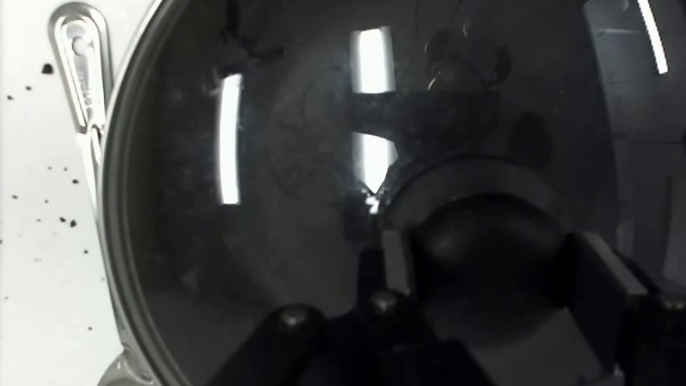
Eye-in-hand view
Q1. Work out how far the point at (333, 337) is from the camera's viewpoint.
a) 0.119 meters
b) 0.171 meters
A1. a

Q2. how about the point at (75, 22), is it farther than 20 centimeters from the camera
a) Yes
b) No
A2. a

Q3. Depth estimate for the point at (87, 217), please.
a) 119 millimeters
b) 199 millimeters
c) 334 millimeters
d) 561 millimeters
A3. c

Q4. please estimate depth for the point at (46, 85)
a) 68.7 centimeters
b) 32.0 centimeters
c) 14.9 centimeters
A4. b

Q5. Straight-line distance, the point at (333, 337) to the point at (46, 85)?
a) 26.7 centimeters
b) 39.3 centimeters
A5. a

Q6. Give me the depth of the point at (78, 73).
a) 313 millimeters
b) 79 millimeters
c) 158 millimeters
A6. a

